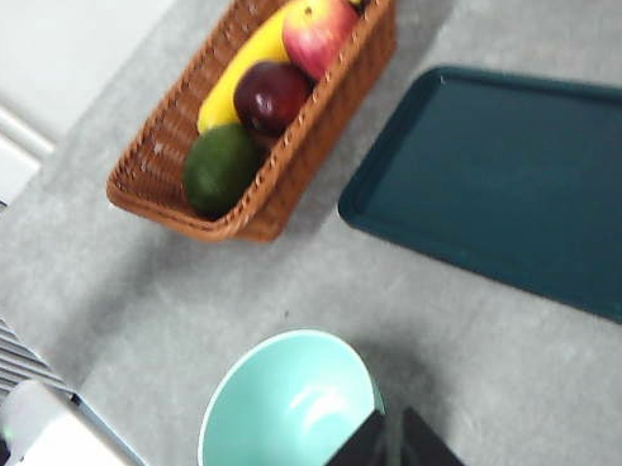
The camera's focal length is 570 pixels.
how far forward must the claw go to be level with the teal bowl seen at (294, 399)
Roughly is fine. ~0.23 m.
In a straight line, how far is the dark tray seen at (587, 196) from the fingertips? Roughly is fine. ~0.30 m.
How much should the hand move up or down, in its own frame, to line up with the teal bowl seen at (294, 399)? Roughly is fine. Down by 0.14 m.
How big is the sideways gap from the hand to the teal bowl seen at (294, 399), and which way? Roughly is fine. Left by 0.07 m.
